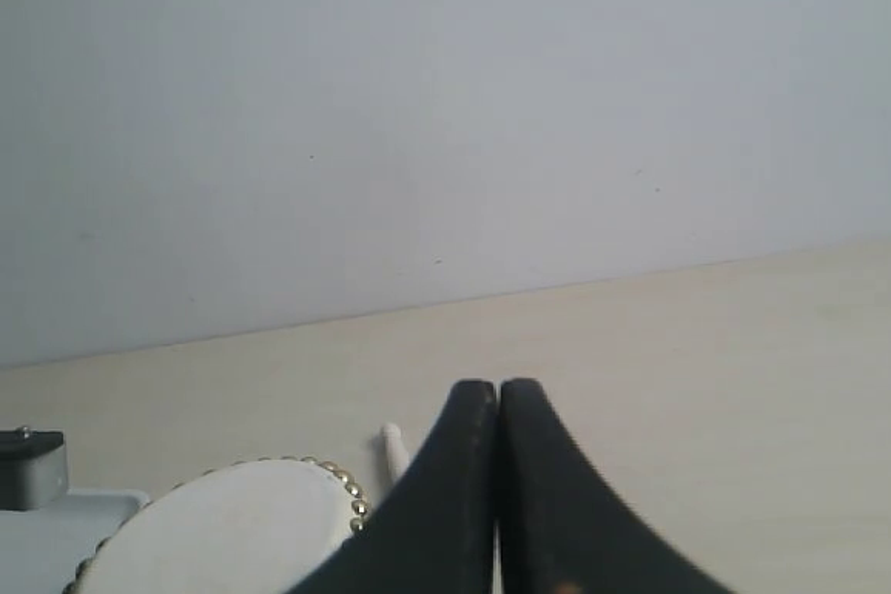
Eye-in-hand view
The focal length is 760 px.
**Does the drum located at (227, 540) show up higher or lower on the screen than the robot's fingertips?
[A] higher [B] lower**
[B]

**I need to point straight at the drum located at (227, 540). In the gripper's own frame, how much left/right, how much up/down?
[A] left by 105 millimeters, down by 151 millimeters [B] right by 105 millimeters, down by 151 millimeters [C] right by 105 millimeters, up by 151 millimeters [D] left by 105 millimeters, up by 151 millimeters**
[A]

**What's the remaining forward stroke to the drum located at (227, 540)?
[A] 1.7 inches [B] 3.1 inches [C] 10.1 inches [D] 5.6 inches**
[D]

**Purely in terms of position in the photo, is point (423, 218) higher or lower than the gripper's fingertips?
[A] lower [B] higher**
[B]

